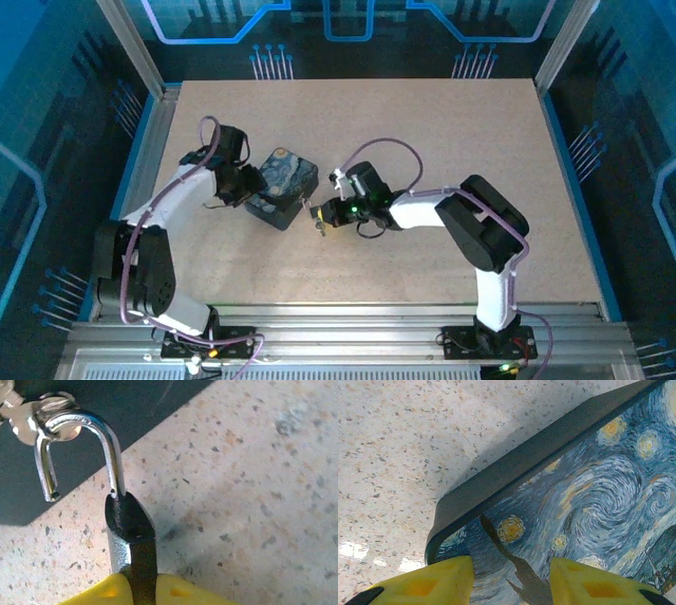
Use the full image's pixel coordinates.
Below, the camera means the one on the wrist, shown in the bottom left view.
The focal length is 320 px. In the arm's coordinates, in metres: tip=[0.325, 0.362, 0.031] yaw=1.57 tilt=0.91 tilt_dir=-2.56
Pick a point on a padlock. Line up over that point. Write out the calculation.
Padlock: pixel (130, 537)
Spot straight below the gripper: (181, 588)
Gap right in the image ≈ 0.001 m
Gap up in the image ≈ 0.016 m
Image right, in the arm's axes = (cos(yaw), sin(yaw)) = (cos(1.57), sin(1.57)) = (0.001, 1.000)
Image up, in the arm's axes = (-sin(yaw), cos(yaw)) = (-1.000, 0.001)
Move = gap right · image right + gap up · image up = 0.001 · (0.001, 1.000) + 0.016 · (-1.000, 0.001) = (-0.016, 0.001) m
Target = tip + move = (0.325, 0.362) + (-0.016, 0.001) = (0.309, 0.363) m
Length of the move = √((-0.016)² + 0.001²) = 0.016 m
Already lined up (within 0.02 m)? 0.016 < 0.02, so yes
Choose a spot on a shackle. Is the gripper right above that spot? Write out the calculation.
Shackle: pixel (113, 452)
Spot straight below the gripper: (181, 588)
Gap right in the image ≈ -0.003 m
Gap up in the image ≈ 0.041 m
Image right, in the arm's axes = (cos(yaw), sin(yaw)) = (cos(1.57), sin(1.57)) = (0.001, 1.000)
Image up, in the arm's axes = (-sin(yaw), cos(yaw)) = (-1.000, 0.001)
Move = gap right · image right + gap up · image up = -0.003 · (0.001, 1.000) + 0.041 · (-1.000, 0.001) = (-0.041, -0.003) m
Target = tip + move = (0.325, 0.362) + (-0.041, -0.003) = (0.284, 0.359) m
Length of the move = √((-0.041)² + (-0.003)²) = 0.041 m
Lined up (within 0.02 m)? 0.041 ≥ 0.02, so no
